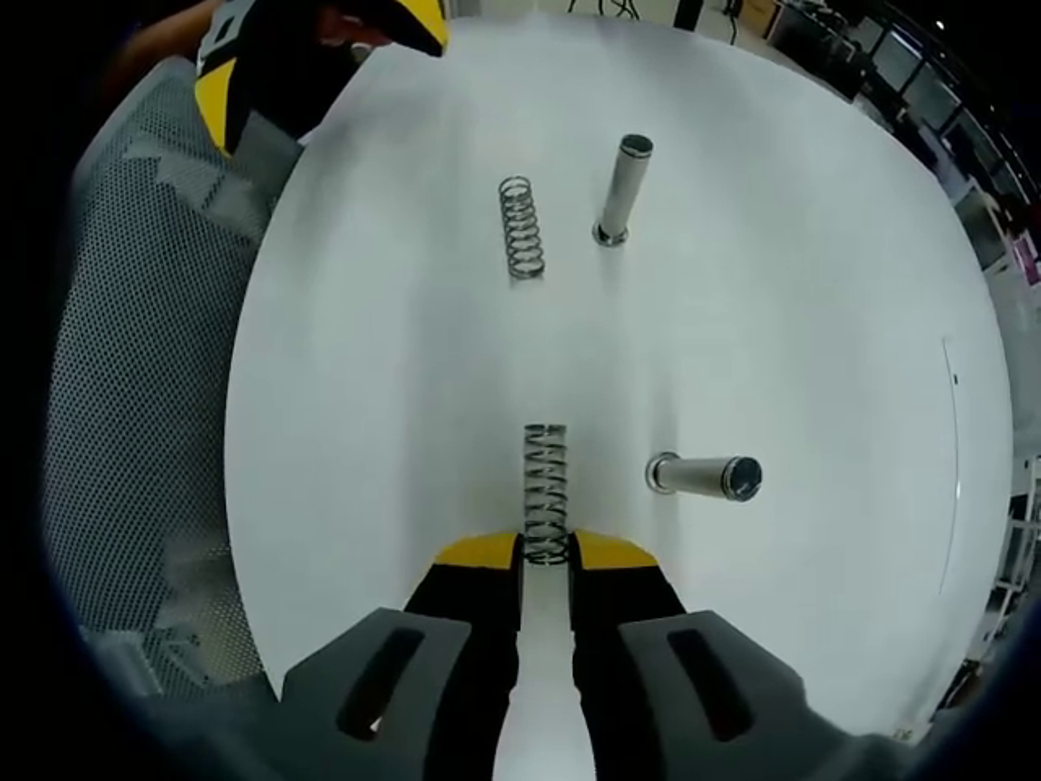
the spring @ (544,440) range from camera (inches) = 5.1
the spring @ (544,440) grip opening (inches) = 0.6
